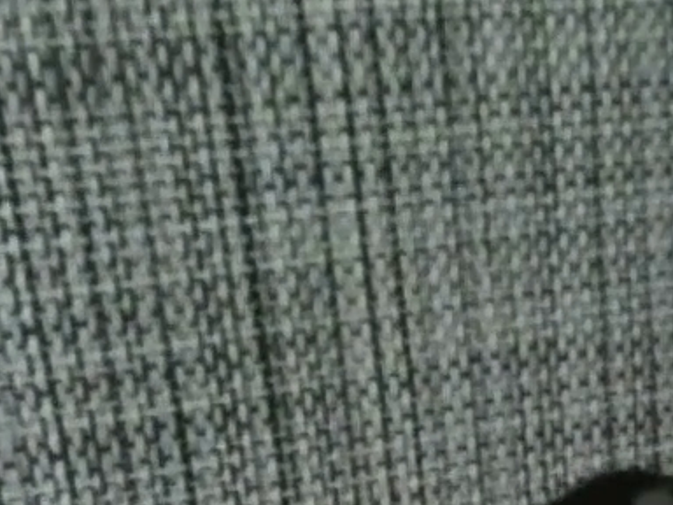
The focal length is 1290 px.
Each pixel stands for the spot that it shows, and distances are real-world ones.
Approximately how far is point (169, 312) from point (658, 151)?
6.8 cm

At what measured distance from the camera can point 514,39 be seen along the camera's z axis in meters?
0.167

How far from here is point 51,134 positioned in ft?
0.531

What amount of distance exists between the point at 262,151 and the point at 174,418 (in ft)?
0.120

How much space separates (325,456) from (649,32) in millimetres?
72

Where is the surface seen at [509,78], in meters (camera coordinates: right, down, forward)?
(0.023, -0.023, 0.168)

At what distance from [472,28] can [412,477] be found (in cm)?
6.2

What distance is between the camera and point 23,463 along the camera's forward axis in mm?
172

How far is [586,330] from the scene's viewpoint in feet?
0.586

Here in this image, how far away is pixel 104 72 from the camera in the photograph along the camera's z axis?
0.527ft

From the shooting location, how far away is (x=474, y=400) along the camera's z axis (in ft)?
0.587

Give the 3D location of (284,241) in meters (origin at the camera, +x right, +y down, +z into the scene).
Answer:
(-0.006, -0.001, 0.169)

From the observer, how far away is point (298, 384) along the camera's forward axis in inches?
6.87

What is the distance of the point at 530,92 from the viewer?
168 millimetres

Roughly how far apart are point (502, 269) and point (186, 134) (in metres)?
0.045

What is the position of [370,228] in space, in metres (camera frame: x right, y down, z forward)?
(0.005, -0.003, 0.170)

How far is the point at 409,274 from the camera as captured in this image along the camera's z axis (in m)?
0.173
